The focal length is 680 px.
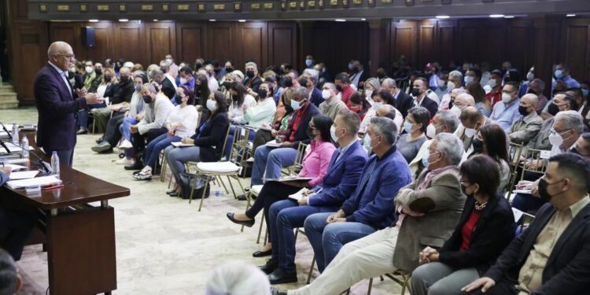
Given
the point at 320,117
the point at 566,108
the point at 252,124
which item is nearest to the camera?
the point at 320,117

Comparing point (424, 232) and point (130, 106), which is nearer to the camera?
point (424, 232)

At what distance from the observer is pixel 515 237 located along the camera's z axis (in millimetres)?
3979

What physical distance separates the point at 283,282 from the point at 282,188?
871 mm

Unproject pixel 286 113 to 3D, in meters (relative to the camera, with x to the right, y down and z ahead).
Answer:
(-0.11, -0.44, 8.75)

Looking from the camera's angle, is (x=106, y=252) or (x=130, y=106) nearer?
(x=106, y=252)

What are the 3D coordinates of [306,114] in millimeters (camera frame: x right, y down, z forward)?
(134, -387, 7934)

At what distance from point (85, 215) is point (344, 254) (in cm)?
187

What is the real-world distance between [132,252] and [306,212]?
1.90 metres

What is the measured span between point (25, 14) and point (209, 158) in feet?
40.7

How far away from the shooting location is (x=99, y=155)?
36.9ft

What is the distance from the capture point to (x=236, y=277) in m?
2.12

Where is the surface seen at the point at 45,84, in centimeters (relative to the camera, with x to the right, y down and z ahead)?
(-234, -59, 635)

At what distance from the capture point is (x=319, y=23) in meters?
19.2

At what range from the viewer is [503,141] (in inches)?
194

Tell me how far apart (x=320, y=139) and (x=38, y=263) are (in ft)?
8.98

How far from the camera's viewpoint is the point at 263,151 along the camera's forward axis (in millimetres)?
8078

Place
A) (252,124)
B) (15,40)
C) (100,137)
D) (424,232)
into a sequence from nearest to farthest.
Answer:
(424,232) < (252,124) < (100,137) < (15,40)

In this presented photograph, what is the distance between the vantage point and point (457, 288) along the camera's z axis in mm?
3883

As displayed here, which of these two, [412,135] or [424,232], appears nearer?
[424,232]

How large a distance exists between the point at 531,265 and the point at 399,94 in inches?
243

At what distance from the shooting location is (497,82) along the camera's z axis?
1045 centimetres

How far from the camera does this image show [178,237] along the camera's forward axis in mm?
6781
